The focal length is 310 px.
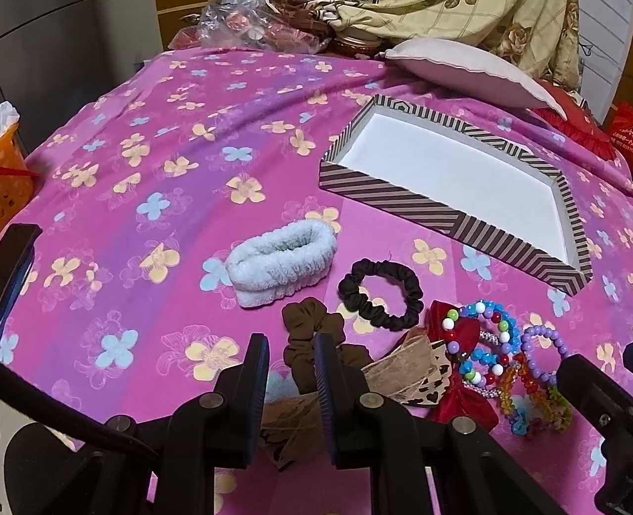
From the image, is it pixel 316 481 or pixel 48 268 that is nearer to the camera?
pixel 316 481

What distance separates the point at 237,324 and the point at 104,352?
11.8 cm

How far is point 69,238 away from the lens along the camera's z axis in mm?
262

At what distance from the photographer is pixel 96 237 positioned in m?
0.27

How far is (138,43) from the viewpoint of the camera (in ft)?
3.57

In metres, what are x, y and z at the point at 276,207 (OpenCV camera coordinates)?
(-0.040, -0.051, 0.305)

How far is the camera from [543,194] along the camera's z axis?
1.209ft

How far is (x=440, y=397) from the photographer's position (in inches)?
6.99

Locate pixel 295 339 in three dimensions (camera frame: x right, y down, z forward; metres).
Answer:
(-0.014, 0.055, 0.200)

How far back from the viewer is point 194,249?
265 millimetres

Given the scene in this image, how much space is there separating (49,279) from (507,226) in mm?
521

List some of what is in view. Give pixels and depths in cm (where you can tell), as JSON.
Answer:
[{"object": "black scrunchie", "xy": [379, 296], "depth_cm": 25.0}, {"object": "dark flat case", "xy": [1, 273]}, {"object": "brown scrunchie", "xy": [308, 328]}, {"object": "lacy tan ribbon", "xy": [397, 368], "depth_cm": 17.1}, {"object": "pale blue fluffy band", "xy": [280, 261]}]

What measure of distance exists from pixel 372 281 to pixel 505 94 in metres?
0.57

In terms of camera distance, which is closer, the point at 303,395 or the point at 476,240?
the point at 303,395

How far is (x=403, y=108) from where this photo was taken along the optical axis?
1.392ft

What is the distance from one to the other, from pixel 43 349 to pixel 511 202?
557mm

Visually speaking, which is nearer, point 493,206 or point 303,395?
point 303,395

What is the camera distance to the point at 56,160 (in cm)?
36.4
